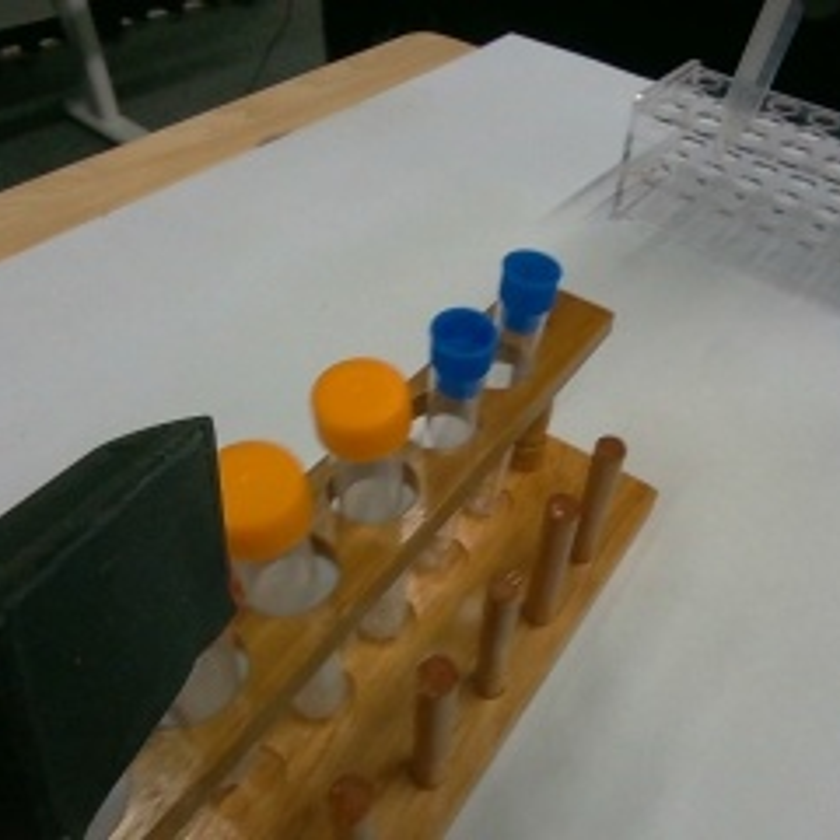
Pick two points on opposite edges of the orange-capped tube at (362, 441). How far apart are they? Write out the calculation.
Physical span ≈ 1.7 cm
Edge pixels: (323, 441), (404, 441)
Apparent span = 404 - 323 = 81 px
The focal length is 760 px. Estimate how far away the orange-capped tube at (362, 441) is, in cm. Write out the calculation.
Distance from the camera = focal length · physical span / apparent span = 760 · 1.7 / 81 = 16.0 cm
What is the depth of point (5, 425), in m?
0.305
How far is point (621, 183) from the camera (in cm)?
43.5
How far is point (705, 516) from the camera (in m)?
0.306
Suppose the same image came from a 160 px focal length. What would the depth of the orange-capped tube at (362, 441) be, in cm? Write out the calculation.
Distance from the camera = focal length · physical span / apparent span = 160 · 1.7 / 81 = 3.4 cm
